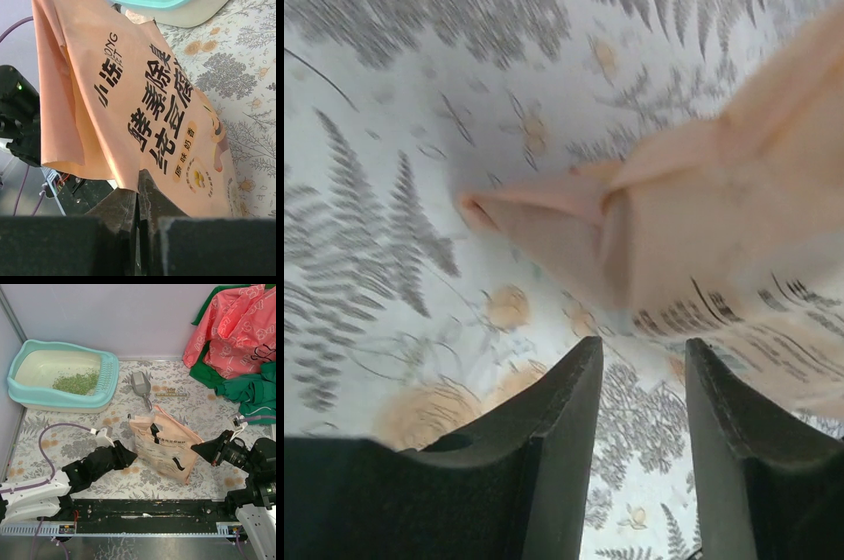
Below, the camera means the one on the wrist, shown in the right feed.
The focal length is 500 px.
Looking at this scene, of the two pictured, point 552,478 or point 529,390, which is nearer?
point 552,478

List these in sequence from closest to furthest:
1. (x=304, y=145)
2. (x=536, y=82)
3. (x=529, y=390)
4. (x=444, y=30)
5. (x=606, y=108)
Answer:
(x=529, y=390) → (x=304, y=145) → (x=444, y=30) → (x=536, y=82) → (x=606, y=108)

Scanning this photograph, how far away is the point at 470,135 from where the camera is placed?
0.698 feet

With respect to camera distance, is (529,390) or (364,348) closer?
(529,390)

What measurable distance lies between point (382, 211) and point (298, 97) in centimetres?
4.4

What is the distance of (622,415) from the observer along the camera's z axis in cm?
24.5

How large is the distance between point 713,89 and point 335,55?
0.20m

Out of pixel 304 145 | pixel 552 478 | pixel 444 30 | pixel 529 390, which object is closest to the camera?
pixel 552 478

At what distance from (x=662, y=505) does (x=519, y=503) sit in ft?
0.73

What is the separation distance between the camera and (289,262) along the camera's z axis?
178 mm

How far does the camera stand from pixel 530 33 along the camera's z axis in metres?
0.23

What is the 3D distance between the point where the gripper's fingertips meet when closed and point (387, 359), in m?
0.10

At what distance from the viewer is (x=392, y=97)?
19.8 cm

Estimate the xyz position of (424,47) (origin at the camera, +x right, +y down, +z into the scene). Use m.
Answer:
(-0.052, -0.089, 0.205)

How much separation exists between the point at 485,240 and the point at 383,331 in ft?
0.17

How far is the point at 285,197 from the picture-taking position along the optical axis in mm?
179

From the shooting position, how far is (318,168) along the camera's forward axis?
7.23 inches

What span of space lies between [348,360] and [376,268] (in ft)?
0.11

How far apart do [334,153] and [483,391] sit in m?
0.10

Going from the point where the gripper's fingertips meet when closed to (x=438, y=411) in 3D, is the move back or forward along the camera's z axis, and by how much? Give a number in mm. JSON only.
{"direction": "forward", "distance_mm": 52}

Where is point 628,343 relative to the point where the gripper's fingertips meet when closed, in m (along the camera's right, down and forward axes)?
(0.009, 0.012, 0.103)

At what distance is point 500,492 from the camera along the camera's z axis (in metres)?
0.05

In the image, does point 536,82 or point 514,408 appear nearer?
point 514,408

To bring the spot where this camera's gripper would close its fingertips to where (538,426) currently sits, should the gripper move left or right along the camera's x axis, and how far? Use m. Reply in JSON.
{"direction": "left", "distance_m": 0.028}

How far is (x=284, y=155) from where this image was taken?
0.18m

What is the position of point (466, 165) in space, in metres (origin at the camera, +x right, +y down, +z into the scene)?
(-0.038, -0.046, 0.211)

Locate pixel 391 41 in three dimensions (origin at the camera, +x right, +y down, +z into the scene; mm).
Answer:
(-62, -88, 199)
